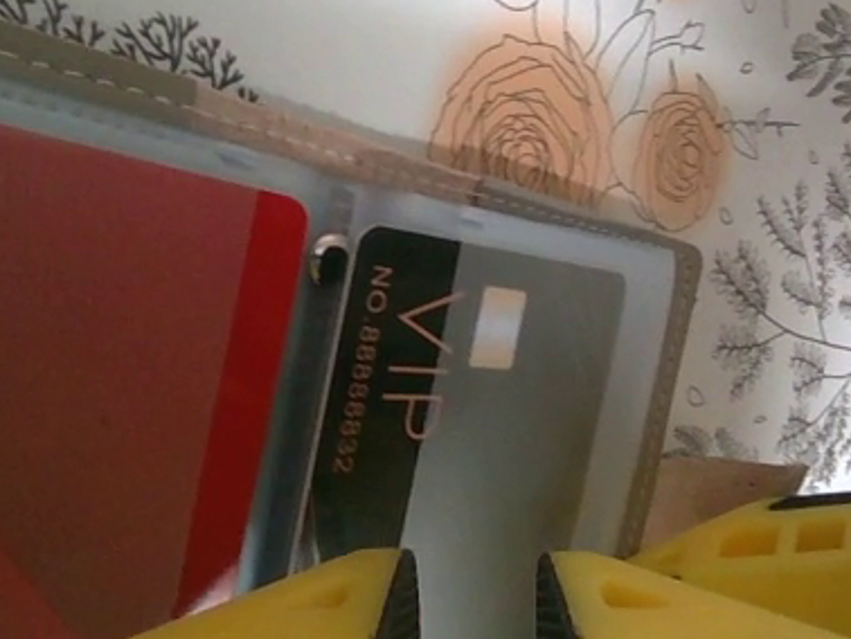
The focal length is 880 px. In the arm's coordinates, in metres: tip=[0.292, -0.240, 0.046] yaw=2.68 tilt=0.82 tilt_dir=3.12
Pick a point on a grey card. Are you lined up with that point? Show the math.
Grey card: at (489, 406)
Spot straight below the gripper: (371, 536)
Error right in the image ≈ 0.020 m
Error up in the image ≈ 0.012 m
Image right, in the arm's axes = (cos(yaw), sin(yaw)) = (cos(2.68), sin(2.68)) = (-0.895, 0.445)
Image up, in the arm's axes = (-sin(yaw), cos(yaw)) = (-0.445, -0.895)
Move = error right × image right + error up × image up = 0.020 × (-0.895, 0.445) + 0.012 × (-0.445, -0.895) = (-0.023, -0.002) m
Goal = tip + move = (0.292, -0.240) + (-0.023, -0.002) = (0.269, -0.242) m
Distance to move = √((-0.023)² + (-0.002)²) = 0.023 m
Lined up (within 0.02 m)? 0.023 ≥ 0.02, so no
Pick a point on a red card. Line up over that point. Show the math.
Red card: at (30, 428)
Spot straight below the gripper: (371, 536)
Error right in the image ≈ -0.038 m
Error up in the image ≈ 0.022 m
Image right, in the arm's axes = (cos(yaw), sin(yaw)) = (cos(2.68), sin(2.68)) = (-0.895, 0.445)
Image up, in the arm's axes = (-sin(yaw), cos(yaw)) = (-0.445, -0.895)
Move = error right × image right + error up × image up = -0.038 × (-0.895, 0.445) + 0.022 × (-0.445, -0.895) = (0.024, -0.037) m
Goal = tip + move = (0.292, -0.240) + (0.024, -0.037) = (0.316, -0.277) m
Distance to move = √(0.024² + (-0.037)²) = 0.044 m
Lined up to begin with (within 0.02 m)? 0.044 ≥ 0.02, so no
